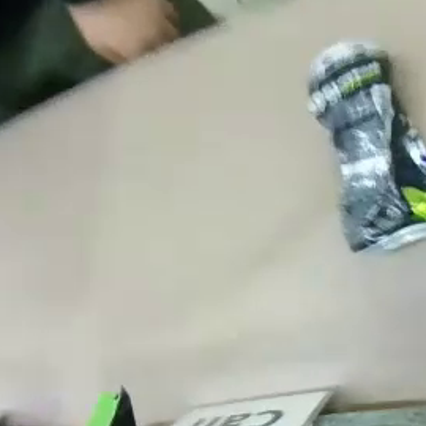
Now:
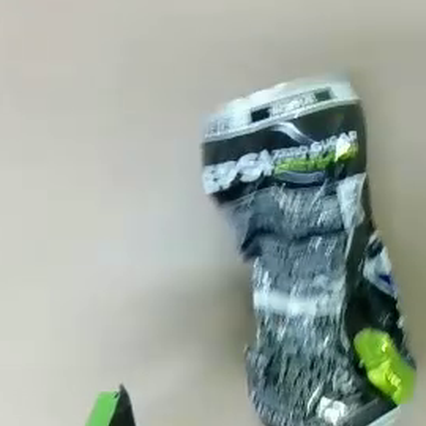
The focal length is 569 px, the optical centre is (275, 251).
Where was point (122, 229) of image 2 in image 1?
[274, 155]
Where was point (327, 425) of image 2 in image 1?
[382, 237]
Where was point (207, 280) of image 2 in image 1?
[324, 179]
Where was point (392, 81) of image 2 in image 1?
[424, 48]
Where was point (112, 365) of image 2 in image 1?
[267, 241]
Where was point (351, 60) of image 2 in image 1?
[398, 40]
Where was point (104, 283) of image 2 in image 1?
[263, 189]
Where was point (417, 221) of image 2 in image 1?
out of view
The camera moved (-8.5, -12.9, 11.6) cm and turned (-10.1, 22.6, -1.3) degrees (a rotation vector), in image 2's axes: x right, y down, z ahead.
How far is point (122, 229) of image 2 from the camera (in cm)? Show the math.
In image 1: (274, 155)
Lens distortion: small
Corrected for the turn = (274, 155) rotated by (10.1, -22.6, 1.3) degrees = (34, 30)
Disparity in y = 30 − 229 = -199 px
Pixels from centre = 30 − 251 = -221 px
Depth = (focal length × move down − pixels from centre × move ahead) ÷ disparity = (569 × (-12.9) − (-221) × 11.6) ÷ (-199) = (-7340.1 − (-2563.6)) ÷ (-199) = -4776.5 ÷ (-199) = 24.0 cm
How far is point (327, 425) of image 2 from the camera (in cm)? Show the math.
In image 1: (382, 237)
Lens distortion: too large to triangulate
Depth ≈ 20.1 cm
